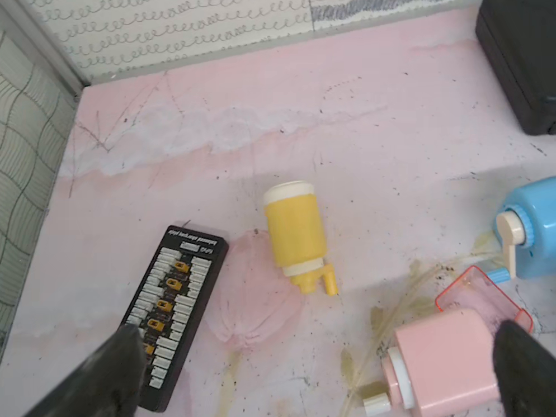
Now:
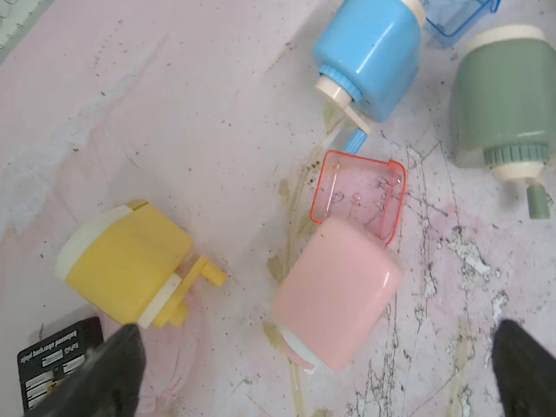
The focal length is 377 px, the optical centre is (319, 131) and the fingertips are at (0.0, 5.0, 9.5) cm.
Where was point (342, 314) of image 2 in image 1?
[449, 379]
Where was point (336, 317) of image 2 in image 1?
[443, 377]
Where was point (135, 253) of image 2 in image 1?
[312, 224]
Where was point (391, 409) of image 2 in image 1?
out of view
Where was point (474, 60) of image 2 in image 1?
out of view
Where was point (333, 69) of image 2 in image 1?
[524, 212]
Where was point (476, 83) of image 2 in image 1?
out of view
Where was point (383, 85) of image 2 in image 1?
[554, 251]
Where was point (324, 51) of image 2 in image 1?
[525, 196]
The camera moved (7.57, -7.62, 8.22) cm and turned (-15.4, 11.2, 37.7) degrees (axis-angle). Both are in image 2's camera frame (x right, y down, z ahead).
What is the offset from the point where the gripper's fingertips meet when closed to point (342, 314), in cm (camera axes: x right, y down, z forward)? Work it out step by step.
In image 1: (449, 379)
Lens distortion: small
Corrected for the turn = (449, 379) rotated by (15.4, -11.2, -37.7) degrees = (441, 163)
Shift in y = 163 - 314 = -151 px
Pixels from centre = 163 - 131 = 32 px
Depth = (focal length · move down - pixels from centre · move ahead) / shift = (377 · (-7.62) - 32 · 8.22) / (-151) = (-2872.74 - 263.04) / (-151) = -3135.78 / (-151) = 20.8 cm
Right of the camera ≈ 1.3 cm
Down from the camera ≈ 9.5 cm
From the fingertips = (right, down, depth) - fingertips = (1.3, 9.5, 20.8) - (0.0, 5.0, 9.5) = (1.3, 4.5, 11.3) cm
Between the fingers? no
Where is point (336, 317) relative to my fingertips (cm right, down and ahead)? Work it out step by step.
In image 1: (443, 377)
Lens distortion: small
Corrected for the turn = (443, 377) rotated by (15.4, -11.2, -37.7) degrees = (437, 165)
Shift in y = 165 - 317 = -152 px
Pixels from centre = 165 - 131 = 34 px
Depth = (focal length · move down - pixels from centre · move ahead) / shift = (377 · (-7.62) - 34 · 8.22) / (-152) = (-2872.74 - 279.48) / (-152) = -3152.22 / (-152) = 20.7 cm
Right of the camera ≈ 1.0 cm
Down from the camera ≈ 9.6 cm
From the fingertips = (right, down, depth) - fingertips = (1.0, 9.6, 20.7) - (0.0, 5.0, 9.5) = (1.0, 4.6, 11.2) cm
Between the fingers? no
